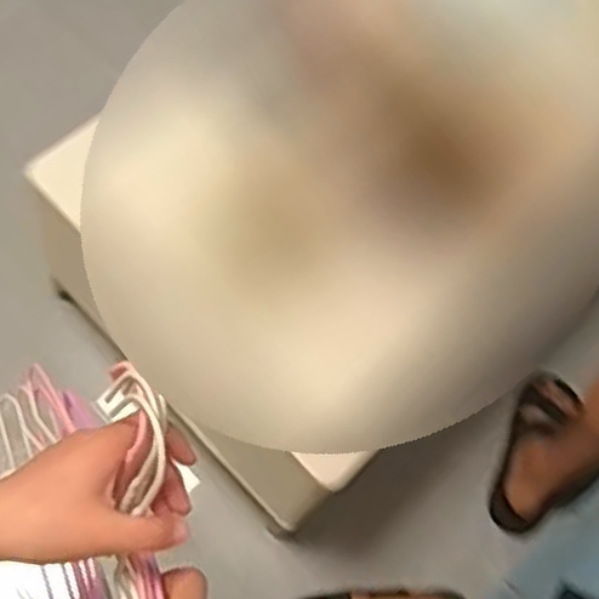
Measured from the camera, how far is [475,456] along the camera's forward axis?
1580mm

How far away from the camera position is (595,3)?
1.61 m

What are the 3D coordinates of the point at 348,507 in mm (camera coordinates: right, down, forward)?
(75, 351, 1563)

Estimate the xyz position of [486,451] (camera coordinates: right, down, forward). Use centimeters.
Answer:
(31.3, 25.3, 158.2)

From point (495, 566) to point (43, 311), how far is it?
2.878ft

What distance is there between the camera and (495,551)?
1528mm

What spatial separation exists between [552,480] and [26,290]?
36.91 inches

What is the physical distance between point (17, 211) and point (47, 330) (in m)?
0.23

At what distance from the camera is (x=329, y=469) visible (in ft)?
3.48

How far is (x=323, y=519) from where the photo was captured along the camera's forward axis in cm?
156.2

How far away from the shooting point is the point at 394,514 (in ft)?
5.11

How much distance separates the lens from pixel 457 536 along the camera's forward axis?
1544 millimetres

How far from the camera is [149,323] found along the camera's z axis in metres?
1.54

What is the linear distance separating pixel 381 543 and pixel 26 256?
2.624ft

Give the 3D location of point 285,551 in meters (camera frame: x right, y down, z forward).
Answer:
(-0.033, 0.415, 1.517)

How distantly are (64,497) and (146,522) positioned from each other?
0.05 metres

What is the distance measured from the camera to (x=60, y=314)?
153.4 centimetres

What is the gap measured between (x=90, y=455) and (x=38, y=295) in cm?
111.8
